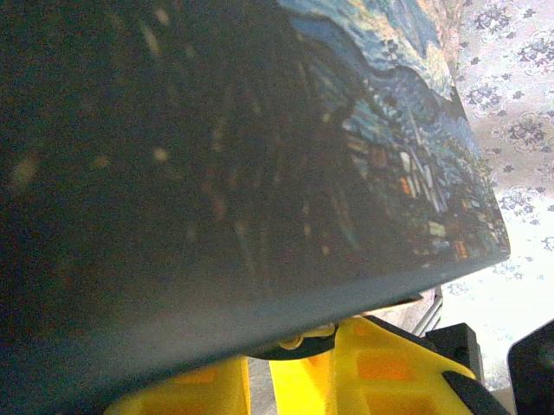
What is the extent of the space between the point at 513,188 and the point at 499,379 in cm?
35.3

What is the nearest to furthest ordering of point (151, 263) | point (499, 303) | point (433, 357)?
1. point (151, 263)
2. point (433, 357)
3. point (499, 303)

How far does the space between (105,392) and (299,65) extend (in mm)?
63

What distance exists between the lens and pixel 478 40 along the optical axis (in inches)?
21.47

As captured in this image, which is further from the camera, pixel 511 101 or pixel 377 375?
pixel 511 101

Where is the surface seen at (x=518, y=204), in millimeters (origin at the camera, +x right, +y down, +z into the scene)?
(390, -6, 553)

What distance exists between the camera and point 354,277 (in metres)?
0.065

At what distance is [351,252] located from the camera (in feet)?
0.216

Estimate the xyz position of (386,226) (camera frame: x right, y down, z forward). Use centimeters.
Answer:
(2.4, 0.4, 7.7)

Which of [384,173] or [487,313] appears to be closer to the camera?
[384,173]

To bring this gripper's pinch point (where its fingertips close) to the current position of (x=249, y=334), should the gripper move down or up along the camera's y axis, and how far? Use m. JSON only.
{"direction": "up", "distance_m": 0.016}

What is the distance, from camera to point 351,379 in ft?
0.198

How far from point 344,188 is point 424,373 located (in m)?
0.038

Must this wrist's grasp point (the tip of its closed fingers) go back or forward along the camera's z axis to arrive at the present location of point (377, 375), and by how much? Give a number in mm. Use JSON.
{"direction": "back", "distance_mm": 23}

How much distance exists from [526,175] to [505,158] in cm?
4.0

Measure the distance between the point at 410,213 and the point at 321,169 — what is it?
34 millimetres

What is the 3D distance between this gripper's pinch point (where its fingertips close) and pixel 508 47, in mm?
627

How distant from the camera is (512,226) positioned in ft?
1.844

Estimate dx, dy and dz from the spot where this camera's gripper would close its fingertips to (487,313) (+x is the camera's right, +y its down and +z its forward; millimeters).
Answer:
(373, 156, 516)

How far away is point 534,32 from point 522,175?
0.213 metres

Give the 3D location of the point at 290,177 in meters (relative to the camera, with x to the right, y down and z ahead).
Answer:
(0.002, -0.005, 0.060)

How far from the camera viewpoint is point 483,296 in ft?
1.994

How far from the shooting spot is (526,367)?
130 mm

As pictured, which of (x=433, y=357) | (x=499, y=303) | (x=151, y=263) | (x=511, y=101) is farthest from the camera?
(x=499, y=303)

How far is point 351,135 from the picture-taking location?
7.7 centimetres

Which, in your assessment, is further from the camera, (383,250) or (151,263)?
(383,250)

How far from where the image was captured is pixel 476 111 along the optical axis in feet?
1.854
